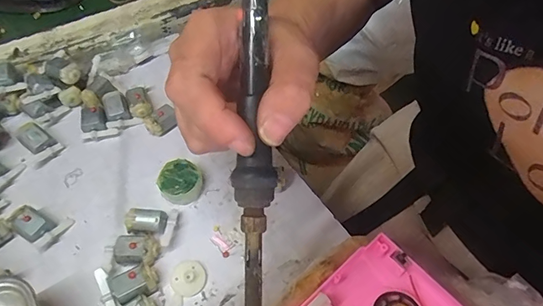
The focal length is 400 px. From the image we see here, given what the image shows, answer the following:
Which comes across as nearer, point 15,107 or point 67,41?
point 15,107

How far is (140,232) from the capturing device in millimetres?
285

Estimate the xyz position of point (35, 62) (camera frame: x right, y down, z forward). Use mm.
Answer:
(-228, -87, 379)

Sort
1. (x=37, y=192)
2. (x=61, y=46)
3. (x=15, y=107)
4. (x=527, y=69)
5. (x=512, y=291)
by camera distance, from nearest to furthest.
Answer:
(x=527, y=69) < (x=512, y=291) < (x=37, y=192) < (x=15, y=107) < (x=61, y=46)

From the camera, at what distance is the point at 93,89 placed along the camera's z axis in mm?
357

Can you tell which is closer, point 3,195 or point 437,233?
point 3,195

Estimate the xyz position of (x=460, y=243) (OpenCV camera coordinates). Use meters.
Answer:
(0.163, 0.078, 0.344)

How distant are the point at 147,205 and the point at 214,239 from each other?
61 millimetres

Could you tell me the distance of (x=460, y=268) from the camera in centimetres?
34.3

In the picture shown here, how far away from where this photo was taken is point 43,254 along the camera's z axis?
28.5 centimetres

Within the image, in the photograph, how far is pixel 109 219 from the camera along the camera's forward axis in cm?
30.1

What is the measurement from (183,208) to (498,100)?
0.225 m

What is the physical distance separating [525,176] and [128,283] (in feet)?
0.837

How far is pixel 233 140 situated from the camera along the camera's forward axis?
0.179m

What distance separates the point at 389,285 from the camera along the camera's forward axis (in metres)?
0.237

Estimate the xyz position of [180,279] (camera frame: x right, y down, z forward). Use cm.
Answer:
(-6.2, 8.5, 27.1)

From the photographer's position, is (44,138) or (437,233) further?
(437,233)

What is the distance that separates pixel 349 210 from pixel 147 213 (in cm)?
21.4

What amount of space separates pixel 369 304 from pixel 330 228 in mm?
74

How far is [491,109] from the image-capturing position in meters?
0.228

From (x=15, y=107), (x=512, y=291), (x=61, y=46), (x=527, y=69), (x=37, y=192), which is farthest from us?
(x=61, y=46)

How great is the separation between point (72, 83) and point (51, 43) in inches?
2.75

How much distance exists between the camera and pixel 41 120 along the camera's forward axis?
0.346 m
